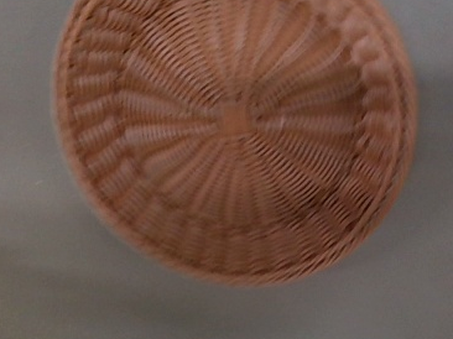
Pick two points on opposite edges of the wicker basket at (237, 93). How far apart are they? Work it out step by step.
Actual size ≈ 28.6 cm
Edge pixels: (56, 103), (415, 103)
Size in pixels = 415 - 56 = 359 px
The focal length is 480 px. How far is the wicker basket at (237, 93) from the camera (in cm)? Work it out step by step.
Depth = focal length * actual size / size in pixels = 480 * 28.6 / 359 = 38.2 cm
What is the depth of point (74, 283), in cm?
52.8
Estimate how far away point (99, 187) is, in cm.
42.7
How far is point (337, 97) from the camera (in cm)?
41.0
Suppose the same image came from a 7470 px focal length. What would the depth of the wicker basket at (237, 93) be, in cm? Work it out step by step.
Depth = focal length * actual size / size in pixels = 7470 * 28.6 / 359 = 595.1 cm
